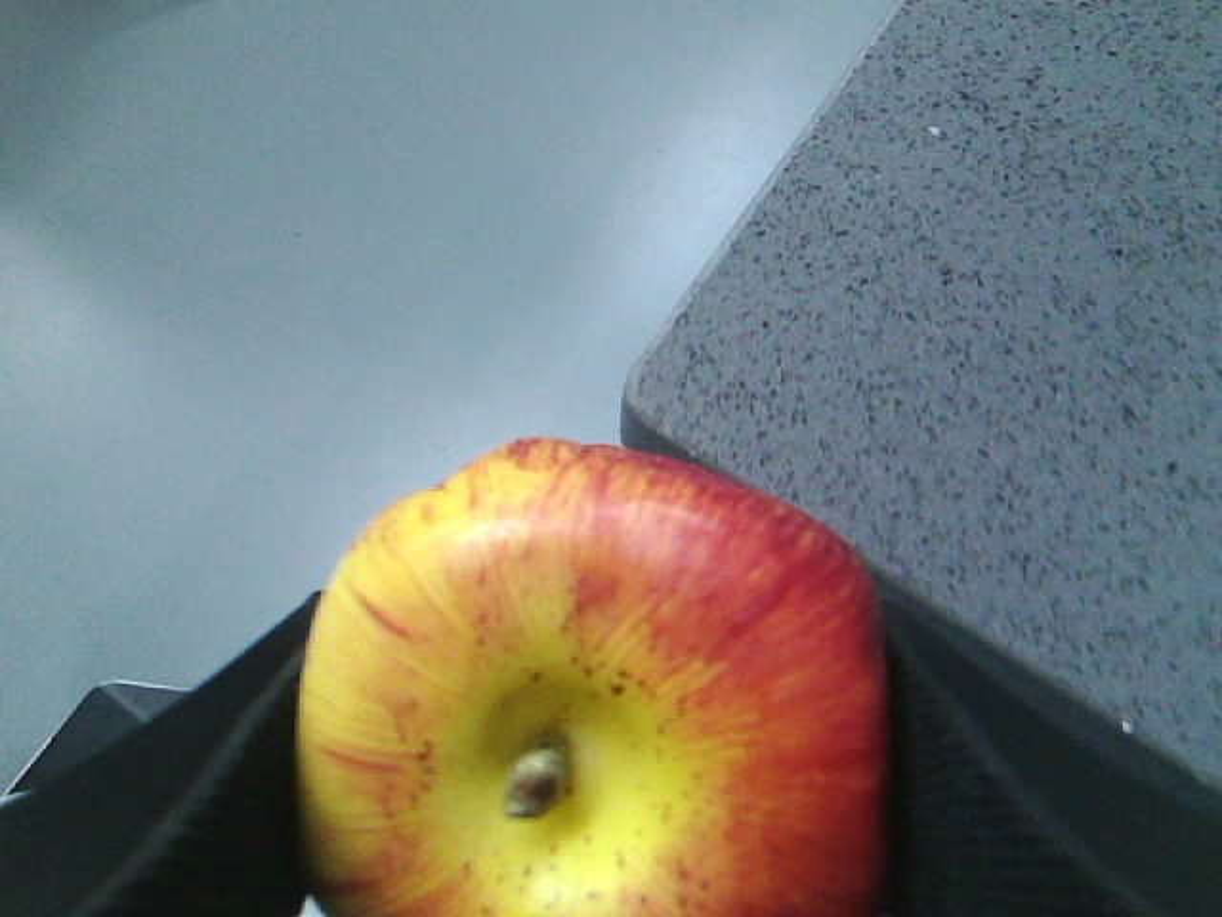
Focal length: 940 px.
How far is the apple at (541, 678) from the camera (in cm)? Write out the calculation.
Physical span ≈ 5.8 cm
Edges: (302, 678), (884, 678)
Span in pixels = 884 − 302 = 582 px
Distance from the camera = focal length × physical span / span in pixels = 940 × 5.8 / 582 = 9.4 cm
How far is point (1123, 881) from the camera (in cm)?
6.1
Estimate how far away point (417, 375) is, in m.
1.17
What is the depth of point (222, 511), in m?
1.11
